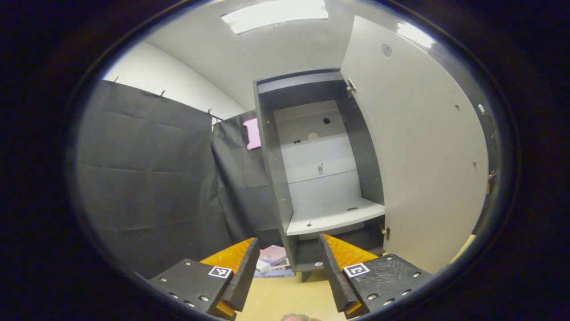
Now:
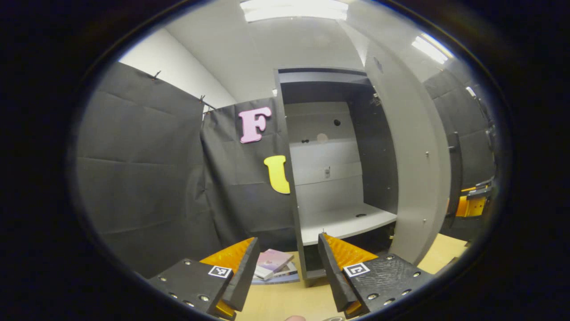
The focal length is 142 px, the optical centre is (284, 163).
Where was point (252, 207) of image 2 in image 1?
[260, 208]
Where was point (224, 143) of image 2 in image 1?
[232, 151]
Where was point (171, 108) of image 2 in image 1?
[181, 123]
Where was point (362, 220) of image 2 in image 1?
[352, 213]
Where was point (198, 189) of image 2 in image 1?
[211, 193]
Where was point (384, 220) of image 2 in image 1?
[373, 213]
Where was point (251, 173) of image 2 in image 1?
[257, 176]
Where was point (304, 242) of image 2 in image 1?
[288, 232]
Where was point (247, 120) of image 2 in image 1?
[251, 128]
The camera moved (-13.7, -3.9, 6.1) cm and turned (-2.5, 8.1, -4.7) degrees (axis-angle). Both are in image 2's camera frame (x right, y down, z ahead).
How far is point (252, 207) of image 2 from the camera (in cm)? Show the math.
Match in image 1: (260, 208)
Lens distortion: too large to triangulate
Depth by eye: about 100.7 cm
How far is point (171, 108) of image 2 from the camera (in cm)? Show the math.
Match in image 1: (181, 123)
Lens distortion: too large to triangulate
Depth by eye: about 77.4 cm
